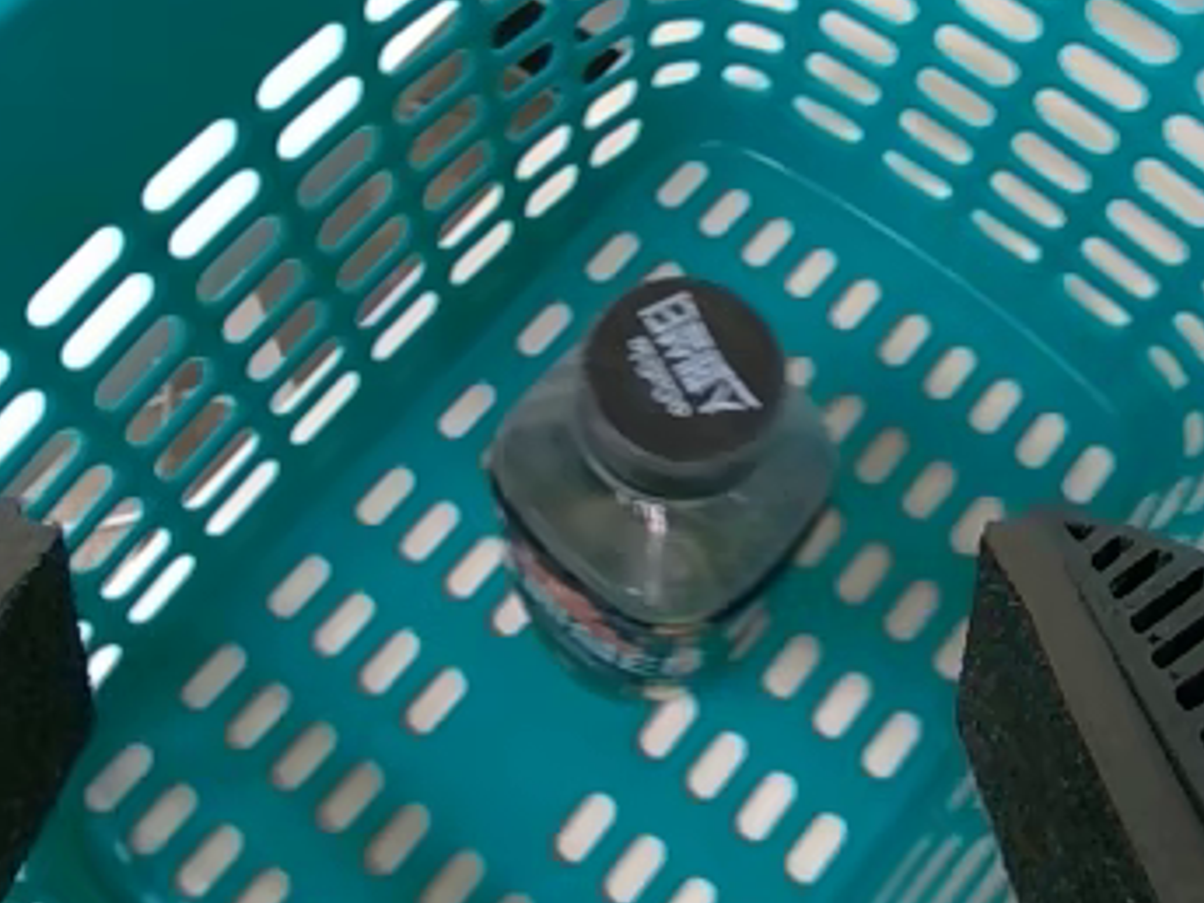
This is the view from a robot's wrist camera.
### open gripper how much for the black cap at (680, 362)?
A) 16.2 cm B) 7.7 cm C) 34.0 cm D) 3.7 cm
D

